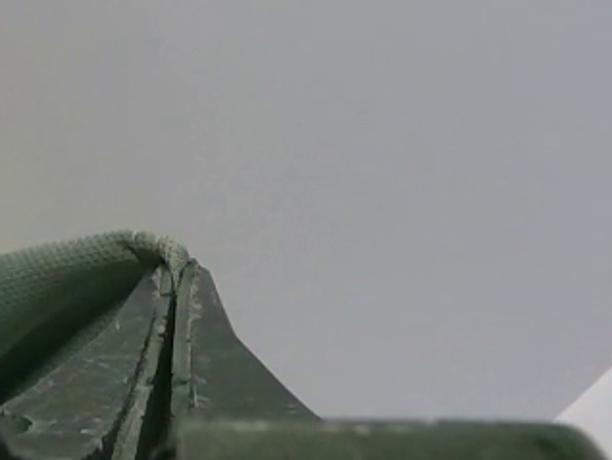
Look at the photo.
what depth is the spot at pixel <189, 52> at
Close to 74.8 cm.
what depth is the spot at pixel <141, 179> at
Close to 82.0 cm.
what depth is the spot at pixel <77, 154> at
Close to 82.7 cm.
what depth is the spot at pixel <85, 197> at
Close to 84.7 cm.
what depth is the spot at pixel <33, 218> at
Close to 87.7 cm.
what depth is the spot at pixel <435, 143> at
Close to 73.1 cm.
